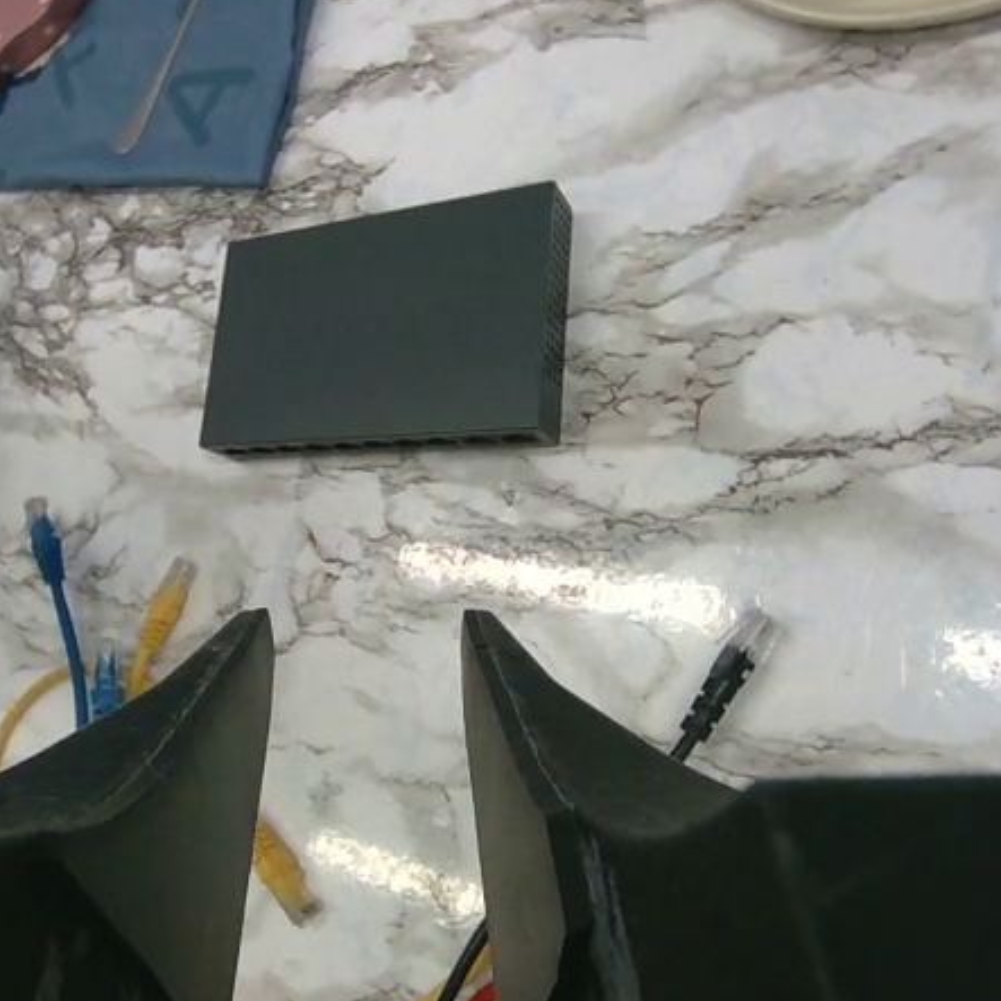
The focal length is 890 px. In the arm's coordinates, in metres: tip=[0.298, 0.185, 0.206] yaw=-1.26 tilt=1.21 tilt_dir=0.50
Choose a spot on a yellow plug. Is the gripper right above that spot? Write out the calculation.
Yellow plug: pixel (281, 873)
Where the gripper would land: (626, 711)
Error right in the image ≈ -0.140 m
Error up in the image ≈ -0.056 m
Image right, in the arm's axes = (cos(yaw), sin(yaw)) = (cos(-1.26), sin(-1.26)) = (0.306, -0.952)
Image up, in the arm's axes = (-sin(yaw), cos(yaw)) = (0.952, 0.306)
Move = error right · image right + error up · image up = -0.140 · (0.306, -0.952) + (-0.056) · (0.952, 0.306) = (-0.096, 0.116) m
Target = tip + move = (0.298, 0.185) + (-0.096, 0.116) = (0.202, 0.301) m
Distance to move = √((-0.096)² + 0.116²) = 0.151 m
Lined up (within 0.02 m)? 0.151 ≥ 0.02, so no
